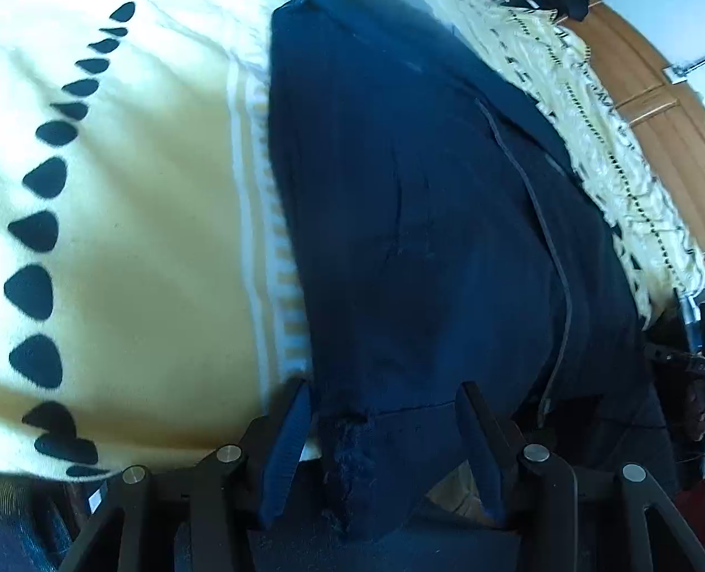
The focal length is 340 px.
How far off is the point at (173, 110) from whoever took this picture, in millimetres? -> 115 mm.
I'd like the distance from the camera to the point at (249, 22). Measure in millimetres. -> 173 mm.
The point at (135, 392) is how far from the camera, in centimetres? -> 8.0 cm.
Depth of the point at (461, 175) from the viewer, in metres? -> 0.231 m.
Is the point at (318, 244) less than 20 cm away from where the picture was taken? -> Yes.
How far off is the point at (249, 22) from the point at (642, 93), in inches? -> 63.2 in.
